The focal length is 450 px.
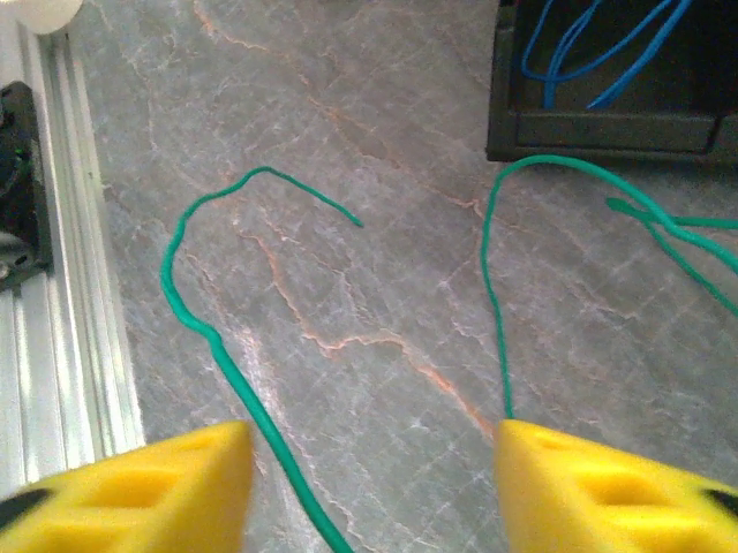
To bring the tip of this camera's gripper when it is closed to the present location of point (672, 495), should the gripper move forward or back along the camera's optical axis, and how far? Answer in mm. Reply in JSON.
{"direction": "back", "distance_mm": 31}

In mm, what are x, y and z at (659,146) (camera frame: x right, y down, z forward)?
(140, -62, 219)

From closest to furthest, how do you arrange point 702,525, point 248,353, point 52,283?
1. point 702,525
2. point 248,353
3. point 52,283

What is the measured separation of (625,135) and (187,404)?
28.6 centimetres

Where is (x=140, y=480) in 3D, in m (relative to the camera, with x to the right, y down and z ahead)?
(-0.037, 0.033, 0.072)

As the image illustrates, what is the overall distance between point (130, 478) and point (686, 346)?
0.247m

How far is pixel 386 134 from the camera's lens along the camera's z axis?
30.4 cm

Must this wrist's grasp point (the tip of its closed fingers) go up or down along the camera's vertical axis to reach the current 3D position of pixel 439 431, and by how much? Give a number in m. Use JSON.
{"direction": "down", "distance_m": 0.048}

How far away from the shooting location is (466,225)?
27.0cm

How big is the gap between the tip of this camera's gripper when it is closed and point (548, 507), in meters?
0.038

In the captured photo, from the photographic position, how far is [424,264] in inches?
10.55

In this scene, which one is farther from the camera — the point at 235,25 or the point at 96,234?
the point at 235,25

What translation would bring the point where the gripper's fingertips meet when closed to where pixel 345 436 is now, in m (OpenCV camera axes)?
(-0.016, 0.054, 0.153)

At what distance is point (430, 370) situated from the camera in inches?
9.73

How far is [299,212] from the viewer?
0.983 feet

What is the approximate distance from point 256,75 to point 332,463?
287 mm

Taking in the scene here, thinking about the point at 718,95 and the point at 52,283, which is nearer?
the point at 718,95

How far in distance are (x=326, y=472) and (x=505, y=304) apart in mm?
134

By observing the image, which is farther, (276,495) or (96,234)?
(96,234)

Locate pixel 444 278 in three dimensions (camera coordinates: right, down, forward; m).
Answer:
(0.041, 0.003, 0.262)

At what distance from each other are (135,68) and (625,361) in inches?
16.94

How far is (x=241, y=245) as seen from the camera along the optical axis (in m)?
0.301

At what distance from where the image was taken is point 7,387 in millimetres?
309

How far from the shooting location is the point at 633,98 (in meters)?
0.270

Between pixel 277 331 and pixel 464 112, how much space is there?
0.608 feet

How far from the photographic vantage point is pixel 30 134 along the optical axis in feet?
1.256

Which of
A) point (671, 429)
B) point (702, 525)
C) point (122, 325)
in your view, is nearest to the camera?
point (702, 525)
